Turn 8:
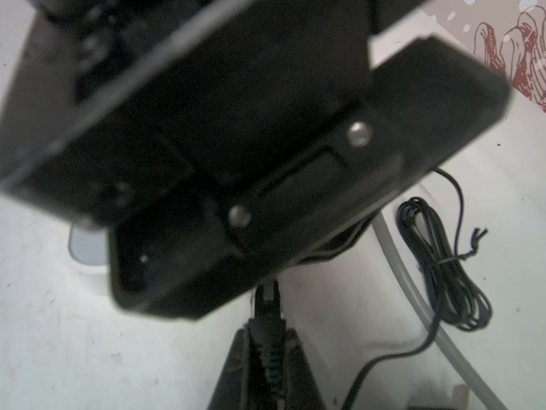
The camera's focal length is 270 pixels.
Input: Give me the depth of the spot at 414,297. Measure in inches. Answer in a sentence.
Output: The camera is 5.4 in from the spot at 414,297.
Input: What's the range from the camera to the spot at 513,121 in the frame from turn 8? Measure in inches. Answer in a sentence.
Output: It's 11.4 in away.
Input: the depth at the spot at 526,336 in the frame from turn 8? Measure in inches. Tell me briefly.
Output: 5.8 in, roughly.
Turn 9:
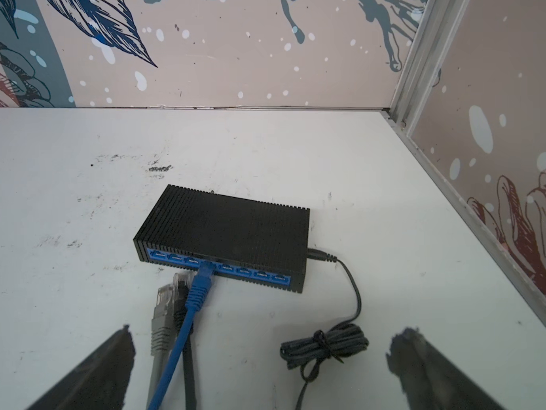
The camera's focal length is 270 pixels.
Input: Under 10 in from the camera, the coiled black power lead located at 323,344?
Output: yes
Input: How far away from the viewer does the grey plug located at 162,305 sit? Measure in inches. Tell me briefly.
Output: 7.6 in, roughly.
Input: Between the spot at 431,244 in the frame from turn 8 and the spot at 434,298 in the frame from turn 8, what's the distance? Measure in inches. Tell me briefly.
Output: Around 1.0 in.
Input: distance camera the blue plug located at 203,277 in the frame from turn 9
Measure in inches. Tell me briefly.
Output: Estimated at 8.1 in.
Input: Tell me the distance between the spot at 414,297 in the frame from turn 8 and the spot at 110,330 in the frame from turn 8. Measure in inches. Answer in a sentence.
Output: I get 5.2 in.
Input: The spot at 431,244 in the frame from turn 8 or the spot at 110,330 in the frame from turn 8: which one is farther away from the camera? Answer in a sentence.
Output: The spot at 431,244 in the frame from turn 8 is the farther one.
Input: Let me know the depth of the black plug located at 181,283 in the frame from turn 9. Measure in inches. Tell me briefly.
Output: Maybe 8.2 in.
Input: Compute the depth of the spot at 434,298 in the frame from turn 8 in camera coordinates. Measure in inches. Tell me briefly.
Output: Depth: 5.5 in.
